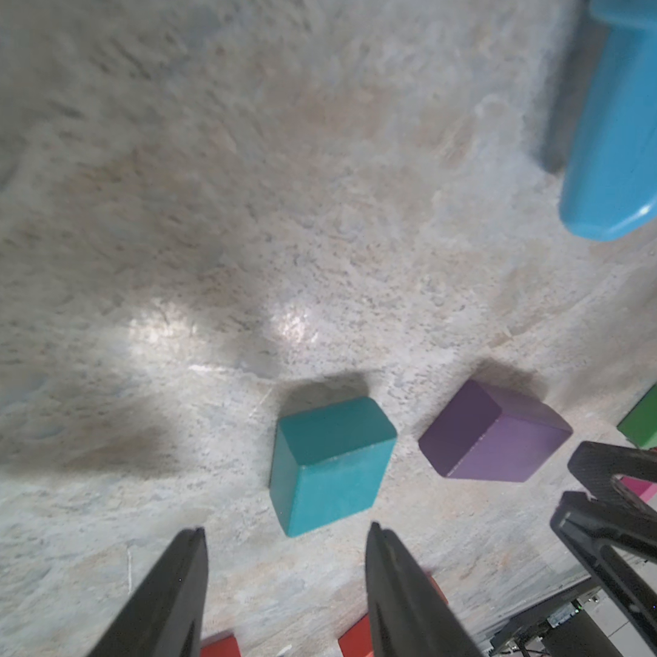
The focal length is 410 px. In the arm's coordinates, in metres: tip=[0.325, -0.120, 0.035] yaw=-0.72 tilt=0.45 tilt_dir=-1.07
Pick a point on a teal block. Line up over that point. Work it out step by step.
Teal block: pixel (334, 443)
Where the gripper would land: (255, 462)
Offset right in the picture ≈ 0.016 m
Offset up in the picture ≈ 0.013 m
Picture right, in the arm's axes = (cos(yaw), sin(yaw)) = (cos(-0.72), sin(-0.72)) = (0.752, -0.659)
Picture up, in the arm's axes = (-sin(yaw), cos(yaw)) = (0.659, 0.752)
Move = offset right × picture right + offset up × picture up = 0.016 × (0.752, -0.659) + 0.013 × (0.659, 0.752) = (0.021, -0.001) m
Target = tip + move = (0.325, -0.120) + (0.021, -0.001) = (0.346, -0.121) m
Length of the move = √(0.021² + (-0.001)²) = 0.021 m
Already lined up (within 0.02 m)? 0.021 ≥ 0.02, so no
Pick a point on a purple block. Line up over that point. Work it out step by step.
Purple block: pixel (496, 433)
Where the gripper would land: (255, 462)
Offset right in the picture ≈ 0.075 m
Offset up in the picture ≈ -0.008 m (measured in the arm's xy plane; from this camera angle, the point appears above the landing spot)
Picture right, in the arm's axes = (cos(yaw), sin(yaw)) = (cos(-0.72), sin(-0.72)) = (0.752, -0.659)
Picture up, in the arm's axes = (-sin(yaw), cos(yaw)) = (0.659, 0.752)
Move = offset right × picture right + offset up × picture up = 0.075 × (0.752, -0.659) + (-0.008) × (0.659, 0.752) = (0.051, -0.055) m
Target = tip + move = (0.325, -0.120) + (0.051, -0.055) = (0.376, -0.175) m
Length of the move = √(0.051² + (-0.055)²) = 0.075 m
Already lined up (within 0.02 m)? 0.075 ≥ 0.02, so no
